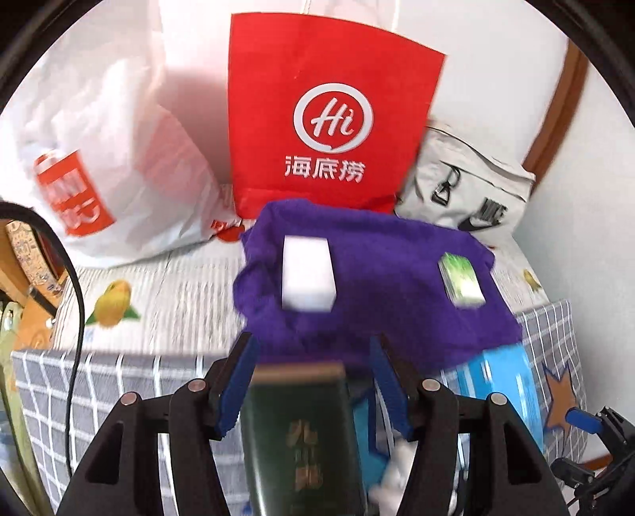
The white sponge block is roughly 2.0 in across.
Between the white plastic bag at pixel (461, 185) and the red paper bag at pixel (329, 99), the greater distance from the camera belongs to the white plastic bag.
The distance between the lens and the white sponge block is 9.8 in.
The estimated distance from the white sponge block at pixel (307, 267) to the red paper bag at pixel (329, 99) is 7.1 in.
